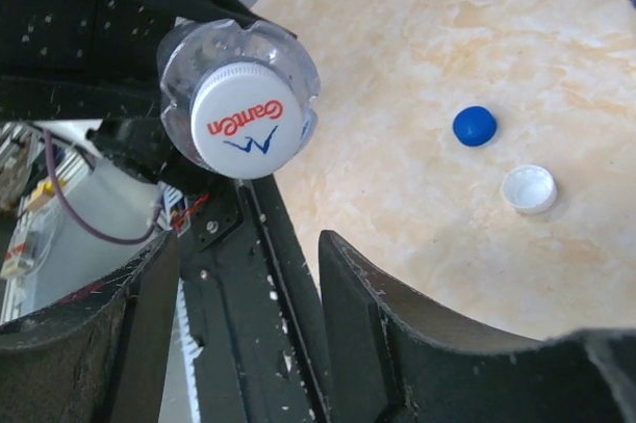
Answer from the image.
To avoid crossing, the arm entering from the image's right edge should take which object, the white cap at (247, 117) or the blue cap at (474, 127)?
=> the blue cap
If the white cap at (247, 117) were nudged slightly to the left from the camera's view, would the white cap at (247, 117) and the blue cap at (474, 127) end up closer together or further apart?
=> further apart
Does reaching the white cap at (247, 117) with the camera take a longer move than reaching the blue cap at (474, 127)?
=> no
